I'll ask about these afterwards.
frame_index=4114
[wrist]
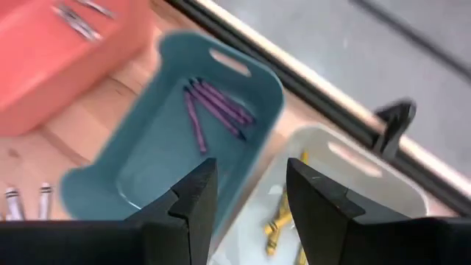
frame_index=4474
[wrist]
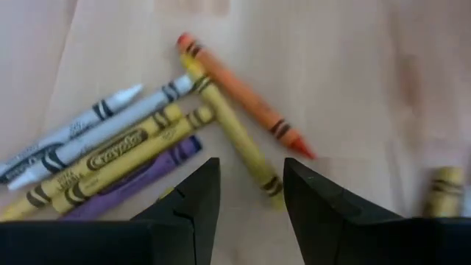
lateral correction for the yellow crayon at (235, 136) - Left: 1 cm
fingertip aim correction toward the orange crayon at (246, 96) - Left: 0 cm; up: 3 cm
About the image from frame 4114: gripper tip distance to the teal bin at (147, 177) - 21 cm
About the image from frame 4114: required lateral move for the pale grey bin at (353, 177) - Right
